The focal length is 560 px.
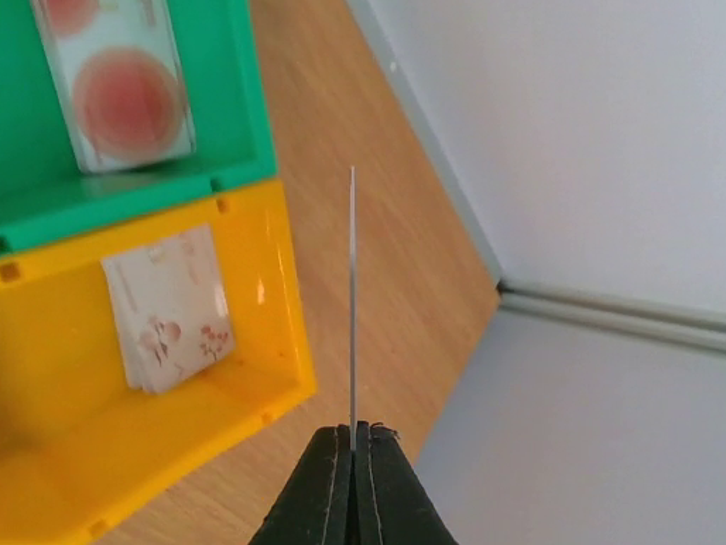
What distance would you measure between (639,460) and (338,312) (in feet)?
0.91

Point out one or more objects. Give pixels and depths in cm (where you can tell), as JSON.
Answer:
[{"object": "green bin", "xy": [71, 223], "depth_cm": 20.2}, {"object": "thin credit card", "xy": [352, 294]}, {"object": "flowered card", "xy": [170, 309], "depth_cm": 29.9}]

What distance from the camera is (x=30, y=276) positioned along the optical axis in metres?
0.19

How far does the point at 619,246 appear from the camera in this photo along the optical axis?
1.600 feet

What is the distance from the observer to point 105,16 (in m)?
0.25

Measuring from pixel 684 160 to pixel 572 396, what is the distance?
24.1cm

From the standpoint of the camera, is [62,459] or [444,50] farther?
[444,50]

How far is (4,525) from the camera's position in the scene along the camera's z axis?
22.3cm

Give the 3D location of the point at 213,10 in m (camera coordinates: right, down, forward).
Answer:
(-0.068, -0.119, 0.246)

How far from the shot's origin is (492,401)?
0.56 metres

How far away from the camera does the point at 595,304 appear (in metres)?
0.56

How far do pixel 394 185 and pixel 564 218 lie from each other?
0.528 feet

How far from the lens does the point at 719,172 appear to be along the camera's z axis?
37.7 cm

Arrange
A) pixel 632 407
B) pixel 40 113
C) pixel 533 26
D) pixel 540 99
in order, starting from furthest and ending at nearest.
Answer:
pixel 632 407, pixel 540 99, pixel 533 26, pixel 40 113

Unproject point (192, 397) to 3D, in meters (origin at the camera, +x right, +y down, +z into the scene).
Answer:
(-0.092, 0.067, 0.299)

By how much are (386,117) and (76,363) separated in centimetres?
28.2

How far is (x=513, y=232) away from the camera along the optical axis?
0.55 metres

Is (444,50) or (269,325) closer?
(269,325)
